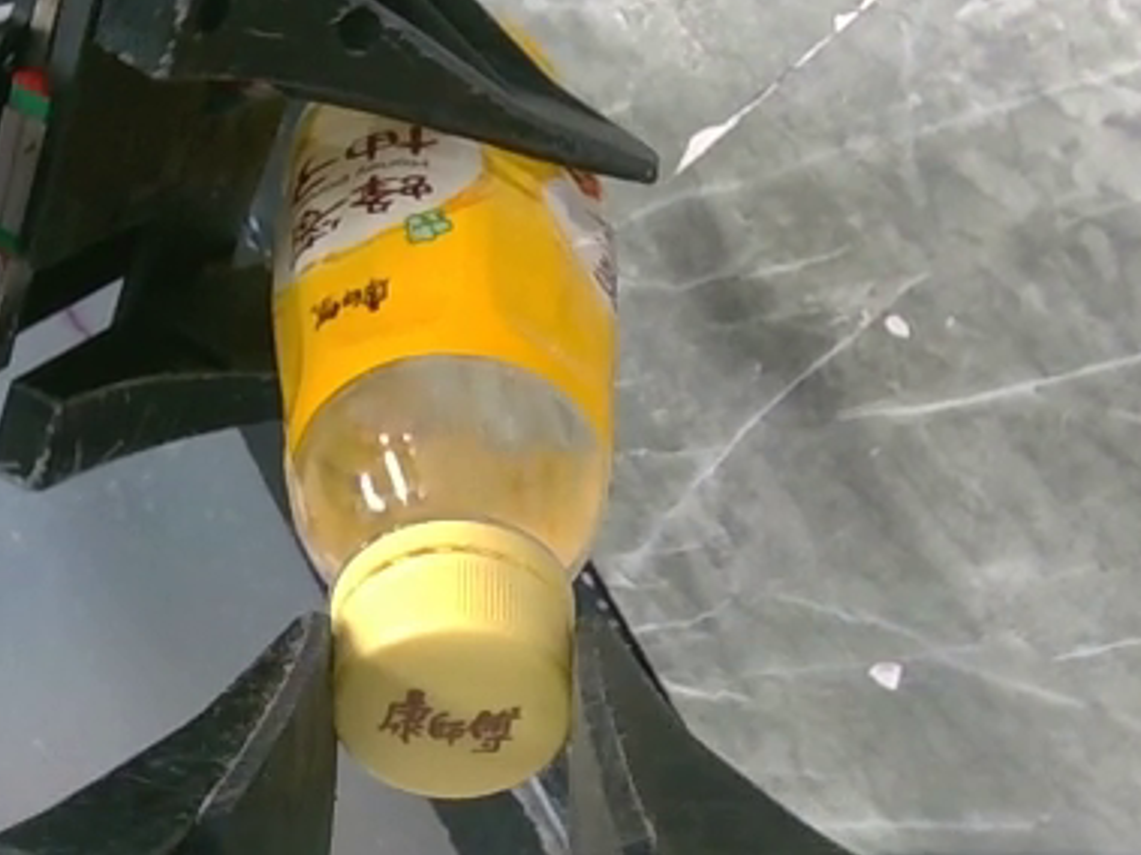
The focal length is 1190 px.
**Question:** How much jaw opening does the yellow bottle at (447, 266) require?
A: 1 centimetre
B: 2 centimetres
C: 5 centimetres
**Answer:** C

**Question:** How far away from the viewer does the yellow bottle at (447, 266) sit?
A: 19 centimetres
B: 29 centimetres
**Answer:** A

**Question:** how far the cap at (453, 612) from the yellow bottle at (447, 266)
A: 33 centimetres
B: 7 centimetres
C: 16 centimetres
**Answer:** B

